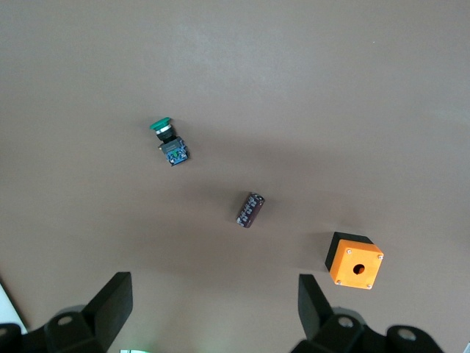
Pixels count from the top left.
To get the orange box near (355, 259) out of the picture by the shortest sideways route, do I slide it left or right?
A: left
B: right

B

Were the photo reflected across its vertical midline, where would the orange box near (355, 259) end up, right or left?
A: right
B: left

B

